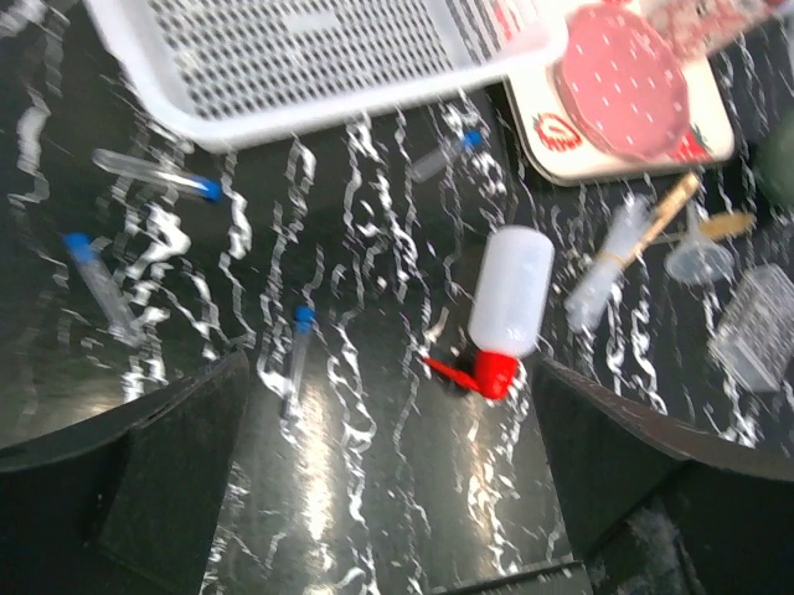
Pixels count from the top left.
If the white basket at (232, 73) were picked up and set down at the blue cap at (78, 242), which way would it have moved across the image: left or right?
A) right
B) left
B
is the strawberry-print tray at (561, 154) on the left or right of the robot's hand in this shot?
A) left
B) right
B
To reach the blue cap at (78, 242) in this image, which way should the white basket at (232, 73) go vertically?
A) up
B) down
B
